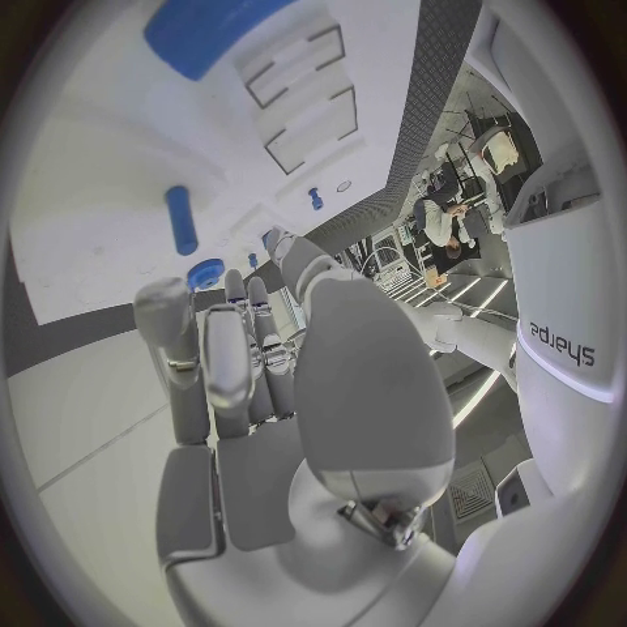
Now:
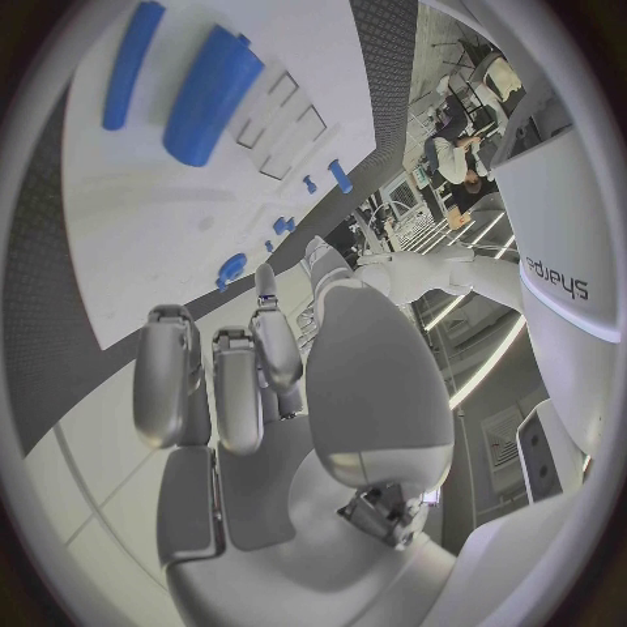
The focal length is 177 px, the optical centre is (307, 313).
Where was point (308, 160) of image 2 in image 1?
[323, 167]
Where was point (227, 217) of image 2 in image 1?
[216, 204]
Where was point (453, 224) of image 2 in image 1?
[430, 282]
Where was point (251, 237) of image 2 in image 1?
[235, 242]
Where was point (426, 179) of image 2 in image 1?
[409, 237]
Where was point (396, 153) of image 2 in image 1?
[397, 201]
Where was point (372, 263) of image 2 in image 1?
hidden
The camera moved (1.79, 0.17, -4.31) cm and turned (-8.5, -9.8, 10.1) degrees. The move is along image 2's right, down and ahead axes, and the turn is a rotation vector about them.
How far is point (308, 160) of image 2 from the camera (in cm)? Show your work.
Same point in image 1: (323, 167)
Lens distortion: too large to triangulate
Depth: about 19.2 cm
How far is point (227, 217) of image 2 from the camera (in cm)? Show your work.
Same point in image 1: (216, 204)
Lens distortion: too large to triangulate
Depth: about 19.2 cm
